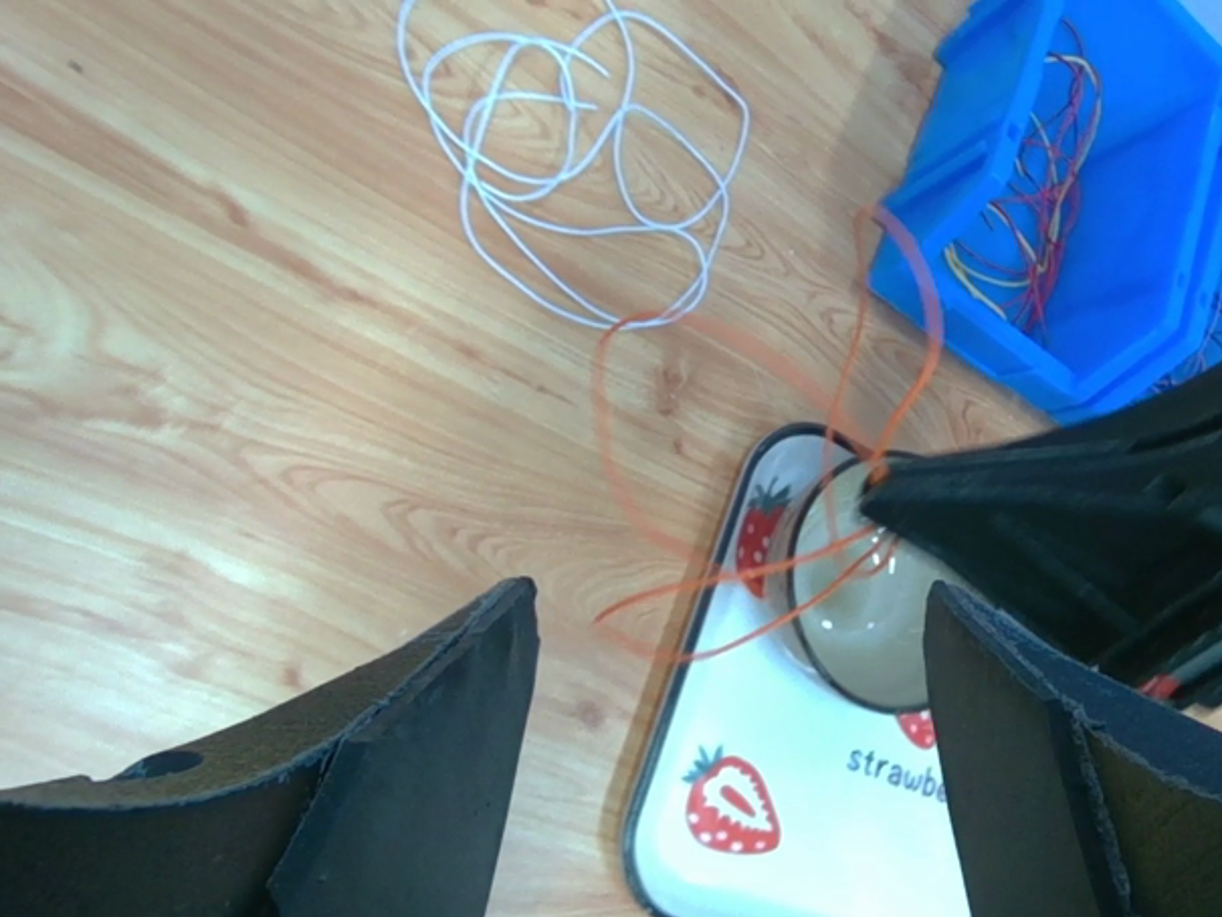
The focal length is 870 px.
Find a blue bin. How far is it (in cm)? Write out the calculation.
Pixel: (1168, 71)
Endpoints: (908, 168), (1202, 221)
Span in pixels = √((1202 − 908)² + (221 − 168)²) = 299 px
True span ≈ 17.5 cm
Depth = focal length × true span / span in pixels = 870 × 17.5 / 299 = 50.9 cm
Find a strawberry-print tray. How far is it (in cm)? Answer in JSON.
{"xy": [786, 839], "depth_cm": 45.8}
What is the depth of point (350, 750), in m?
0.077
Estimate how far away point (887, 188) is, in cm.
54.5
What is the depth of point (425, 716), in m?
0.093
